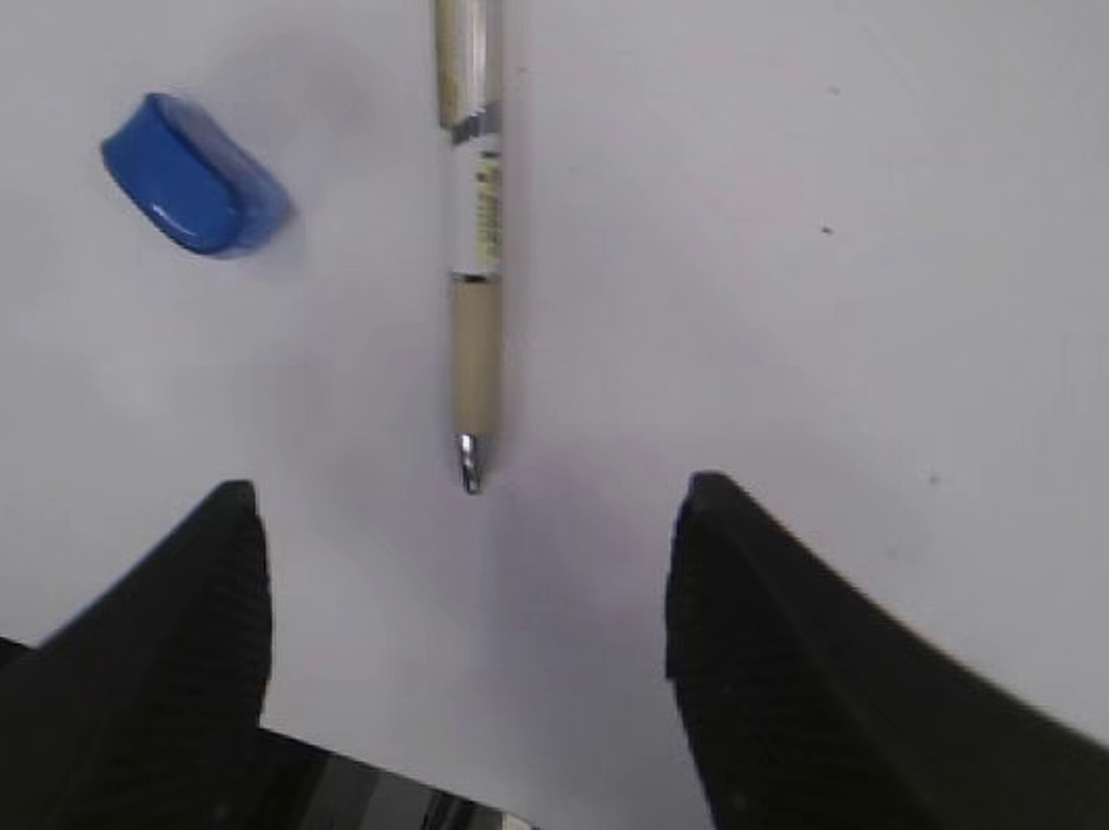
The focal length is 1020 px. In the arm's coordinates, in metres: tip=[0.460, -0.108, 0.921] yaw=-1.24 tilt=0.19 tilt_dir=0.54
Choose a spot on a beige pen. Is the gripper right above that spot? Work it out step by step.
Beige pen: at (470, 227)
Going straight down, the gripper lands at: (475, 275)
Offset right in the picture: about -0.001 m
Offset up in the picture: about 0.011 m
Picture right, in the arm's axes = (cos(yaw), sin(yaw)) = (cos(-1.24), sin(-1.24)) = (0.325, -0.946)
Picture up, in the arm's axes = (-sin(yaw), cos(yaw)) = (0.946, 0.325)
Move = offset right * picture right + offset up * picture up = -0.001 * (0.325, -0.946) + 0.011 * (0.946, 0.325) = (0.010, 0.005) m
Goal = tip + move = (0.460, -0.108) + (0.010, 0.005) = (0.470, -0.103) m
Distance to move = sqrt(0.010^2 + 0.005^2) = 0.011 m
Lined up (within 0.02 m)? 0.011 < 0.02, so yes
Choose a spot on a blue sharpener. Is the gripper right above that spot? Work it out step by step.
Blue sharpener: at (194, 175)
Going straight down, the gripper lands at: (475, 275)
Offset right in the picture: about -0.059 m
Offset up in the picture: about 0.026 m
Picture right, in the arm's axes = (cos(yaw), sin(yaw)) = (cos(-1.24), sin(-1.24)) = (0.325, -0.946)
Picture up, in the arm's axes = (-sin(yaw), cos(yaw)) = (0.946, 0.325)
Move = offset right * picture right + offset up * picture up = -0.059 * (0.325, -0.946) + 0.026 * (0.946, 0.325) = (0.005, 0.064) m
Goal = tip + move = (0.460, -0.108) + (0.005, 0.064) = (0.465, -0.044) m
Distance to move = sqrt(0.005^2 + 0.064^2) = 0.064 m
Lined up (within 0.02 m)? 0.064 >= 0.02, so no
